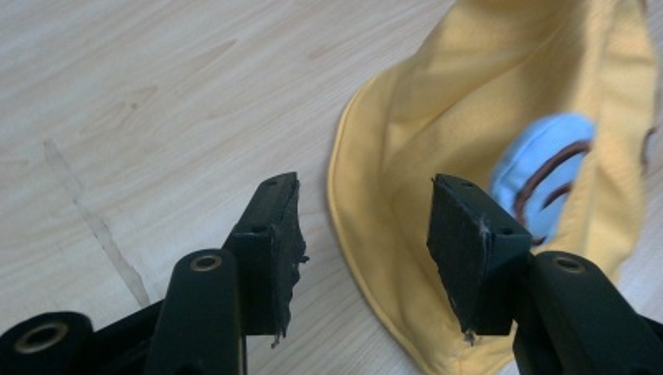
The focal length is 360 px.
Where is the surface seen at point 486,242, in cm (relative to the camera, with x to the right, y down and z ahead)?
(3.2, 1.1, 7.4)

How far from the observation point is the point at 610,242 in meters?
0.150

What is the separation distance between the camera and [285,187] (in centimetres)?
9.8

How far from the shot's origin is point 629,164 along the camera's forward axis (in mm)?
146

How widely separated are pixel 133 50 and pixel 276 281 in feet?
0.958

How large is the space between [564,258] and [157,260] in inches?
8.65

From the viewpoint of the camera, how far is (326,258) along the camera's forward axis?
0.729ft

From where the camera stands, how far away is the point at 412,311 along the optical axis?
0.180 m

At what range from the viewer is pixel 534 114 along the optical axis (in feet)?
0.453

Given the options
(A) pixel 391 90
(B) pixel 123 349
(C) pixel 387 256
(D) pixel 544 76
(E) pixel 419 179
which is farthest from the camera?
(A) pixel 391 90

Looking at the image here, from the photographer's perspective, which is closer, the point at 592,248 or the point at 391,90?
the point at 592,248

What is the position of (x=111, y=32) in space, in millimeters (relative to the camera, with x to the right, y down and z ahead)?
(-184, -130, 300)

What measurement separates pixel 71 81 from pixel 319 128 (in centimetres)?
19.9

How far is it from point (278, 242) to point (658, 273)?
25.0cm

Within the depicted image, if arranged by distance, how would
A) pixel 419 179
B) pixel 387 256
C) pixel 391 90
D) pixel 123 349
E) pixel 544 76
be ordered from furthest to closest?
pixel 391 90, pixel 387 256, pixel 419 179, pixel 544 76, pixel 123 349

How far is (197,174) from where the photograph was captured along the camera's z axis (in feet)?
0.811

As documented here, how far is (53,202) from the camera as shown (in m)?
0.239

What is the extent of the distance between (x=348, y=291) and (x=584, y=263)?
0.157 meters

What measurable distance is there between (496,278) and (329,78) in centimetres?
23.2

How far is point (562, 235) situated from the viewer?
115 millimetres

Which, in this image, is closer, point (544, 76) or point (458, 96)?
point (544, 76)

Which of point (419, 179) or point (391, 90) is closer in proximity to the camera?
point (419, 179)

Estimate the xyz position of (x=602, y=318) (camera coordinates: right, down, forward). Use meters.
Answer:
(0.042, 0.020, 0.055)
